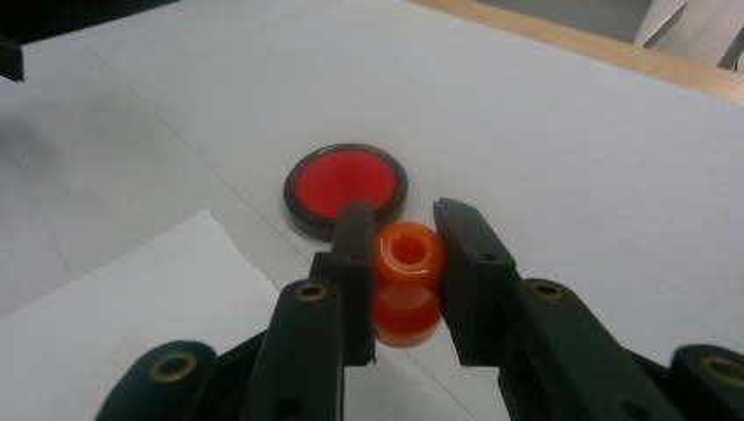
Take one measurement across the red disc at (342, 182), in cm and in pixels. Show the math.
Real size ≈ 5.6 cm
Edge pixels: (295, 192), (393, 172)
Size in the image = √((393 - 295)² + (192 - 172)²) = 100 px
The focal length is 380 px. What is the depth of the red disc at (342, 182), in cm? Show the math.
Distance from the camera = focal length × real size / size in the image = 380 × 5.6 / 100 = 21.3 cm
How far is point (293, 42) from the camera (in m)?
0.366
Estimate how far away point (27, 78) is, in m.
0.339
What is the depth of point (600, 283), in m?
0.177
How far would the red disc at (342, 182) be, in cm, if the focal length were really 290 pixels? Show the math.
Distance from the camera = focal length × real size / size in the image = 290 × 5.6 / 100 = 16.2 cm
